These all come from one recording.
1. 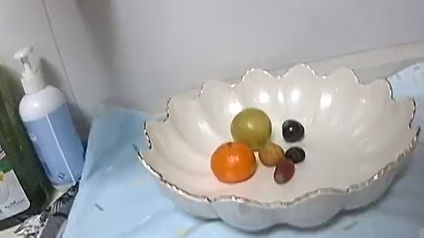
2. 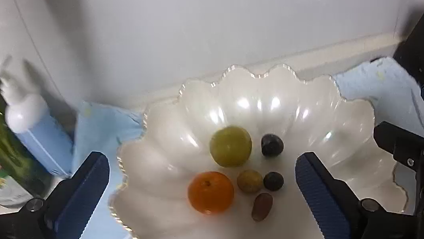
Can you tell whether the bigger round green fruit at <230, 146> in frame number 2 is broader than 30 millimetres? Yes
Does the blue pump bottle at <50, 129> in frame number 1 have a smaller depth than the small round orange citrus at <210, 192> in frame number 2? No
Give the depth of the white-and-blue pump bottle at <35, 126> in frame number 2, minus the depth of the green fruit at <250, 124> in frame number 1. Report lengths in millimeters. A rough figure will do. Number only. -184
